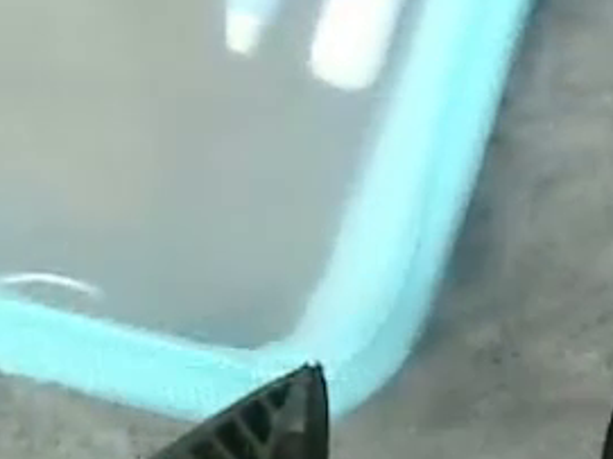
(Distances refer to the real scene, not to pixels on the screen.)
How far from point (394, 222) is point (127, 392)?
50 mm

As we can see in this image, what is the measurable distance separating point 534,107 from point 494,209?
0.02 m

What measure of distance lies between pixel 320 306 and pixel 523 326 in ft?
0.11

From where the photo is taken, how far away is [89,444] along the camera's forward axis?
6.78 inches

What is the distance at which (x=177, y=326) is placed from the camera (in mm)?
171

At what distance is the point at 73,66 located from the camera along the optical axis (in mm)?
170

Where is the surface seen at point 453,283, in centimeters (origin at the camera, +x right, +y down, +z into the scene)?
(2.5, 0.9, 17.1)

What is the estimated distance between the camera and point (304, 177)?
17.0 cm

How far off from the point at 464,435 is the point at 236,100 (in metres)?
0.07

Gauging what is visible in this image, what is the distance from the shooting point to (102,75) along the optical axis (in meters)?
0.17

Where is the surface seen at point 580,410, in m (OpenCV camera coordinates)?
(0.047, 0.031, 0.171)

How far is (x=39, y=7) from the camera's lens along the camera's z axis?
17.0cm

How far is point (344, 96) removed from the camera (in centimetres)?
17.0

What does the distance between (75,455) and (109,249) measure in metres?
0.03

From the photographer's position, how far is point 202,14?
16.9 centimetres

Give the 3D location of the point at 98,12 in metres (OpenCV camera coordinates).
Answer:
(-0.033, -0.035, 0.170)

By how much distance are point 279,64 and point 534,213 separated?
50mm

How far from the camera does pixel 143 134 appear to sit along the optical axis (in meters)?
0.17
